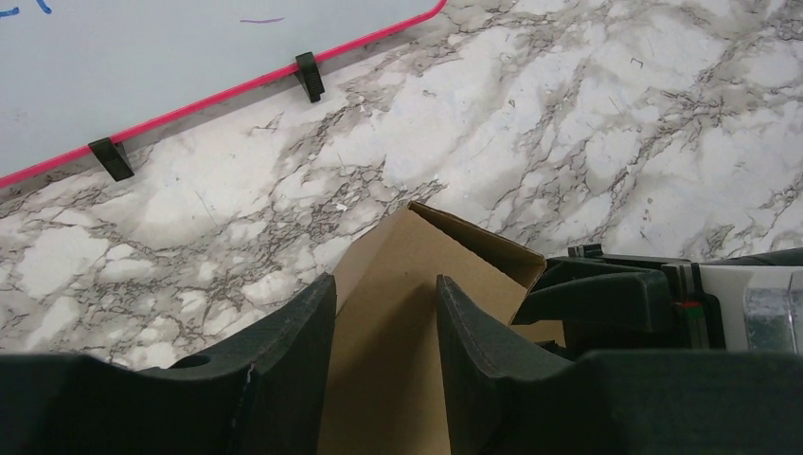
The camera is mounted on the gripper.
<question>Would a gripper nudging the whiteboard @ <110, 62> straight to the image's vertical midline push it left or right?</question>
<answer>Right</answer>
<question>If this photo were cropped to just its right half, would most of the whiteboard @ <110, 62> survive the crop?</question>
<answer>No</answer>
